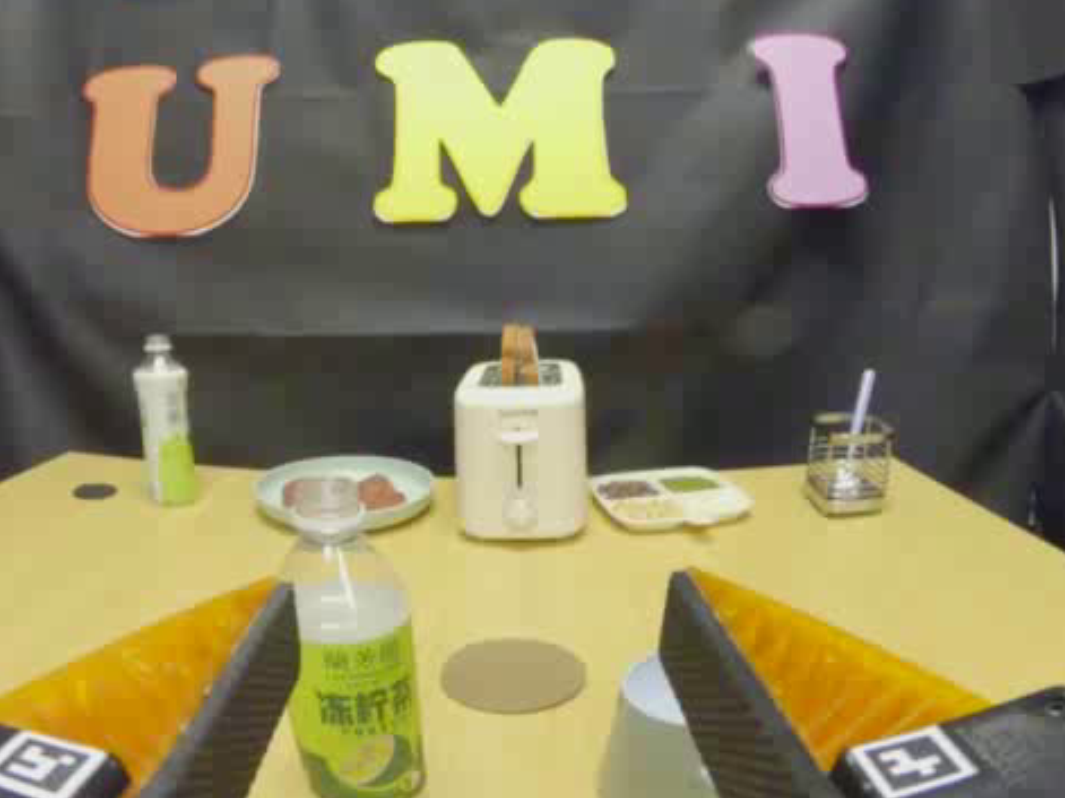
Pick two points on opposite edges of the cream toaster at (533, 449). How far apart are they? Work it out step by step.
Physical size ~ 11.9 cm
Endpoints: (455, 449), (584, 449)
Size in the image = 584 - 455 = 129 px
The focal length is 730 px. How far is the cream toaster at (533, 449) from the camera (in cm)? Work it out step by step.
Depth = focal length * physical size / size in the image = 730 * 11.9 / 129 = 67.3 cm
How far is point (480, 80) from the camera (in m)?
0.980
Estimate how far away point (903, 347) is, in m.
0.936
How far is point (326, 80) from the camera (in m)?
0.985
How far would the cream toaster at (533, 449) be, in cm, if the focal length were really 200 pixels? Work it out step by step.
Depth = focal length * physical size / size in the image = 200 * 11.9 / 129 = 18.4 cm
